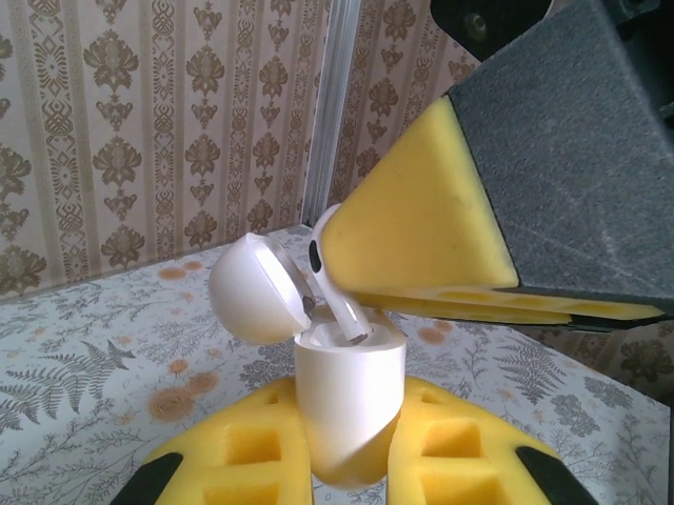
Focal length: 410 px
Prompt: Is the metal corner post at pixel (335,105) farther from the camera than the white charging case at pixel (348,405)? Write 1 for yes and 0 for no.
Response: 1

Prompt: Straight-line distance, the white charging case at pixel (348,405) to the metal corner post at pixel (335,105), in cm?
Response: Approximately 85.0 cm.

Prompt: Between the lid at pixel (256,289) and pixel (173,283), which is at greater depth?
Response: Pixel (173,283).

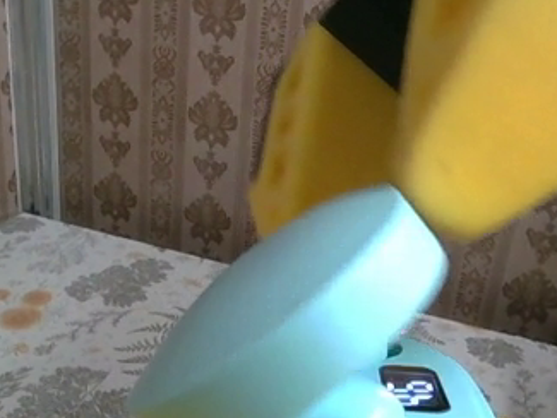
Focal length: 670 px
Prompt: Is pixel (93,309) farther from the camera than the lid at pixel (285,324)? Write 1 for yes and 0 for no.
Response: 1

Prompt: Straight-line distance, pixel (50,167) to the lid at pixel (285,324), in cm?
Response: Approximately 94.5 cm.

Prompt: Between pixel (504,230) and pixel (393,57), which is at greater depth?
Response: Pixel (504,230).

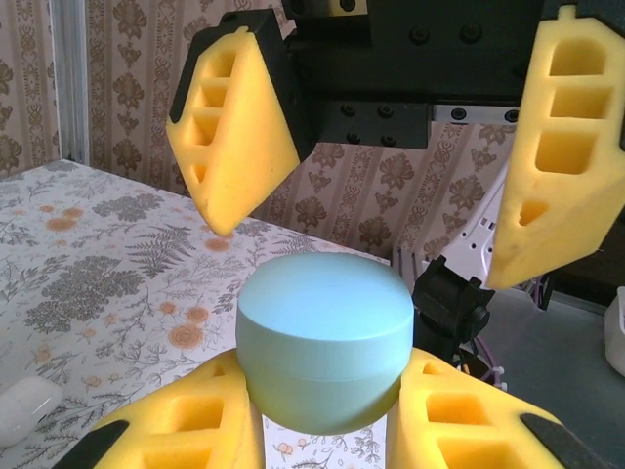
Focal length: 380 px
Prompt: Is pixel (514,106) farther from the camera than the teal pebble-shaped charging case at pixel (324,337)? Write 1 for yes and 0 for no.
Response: 1

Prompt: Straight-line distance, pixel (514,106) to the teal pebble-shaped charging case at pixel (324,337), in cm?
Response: Approximately 12.1 cm.

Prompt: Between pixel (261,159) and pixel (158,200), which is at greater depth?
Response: Pixel (158,200).

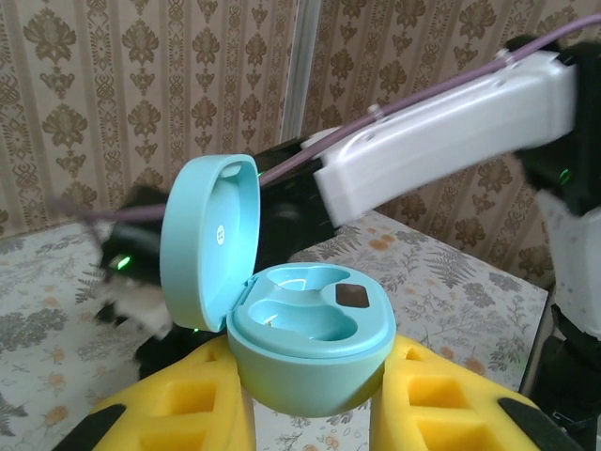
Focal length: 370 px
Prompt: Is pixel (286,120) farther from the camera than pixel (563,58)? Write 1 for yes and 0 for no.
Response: 1

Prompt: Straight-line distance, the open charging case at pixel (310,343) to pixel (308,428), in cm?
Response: Approximately 37.1 cm.

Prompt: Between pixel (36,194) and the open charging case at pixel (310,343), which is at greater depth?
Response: Pixel (36,194).

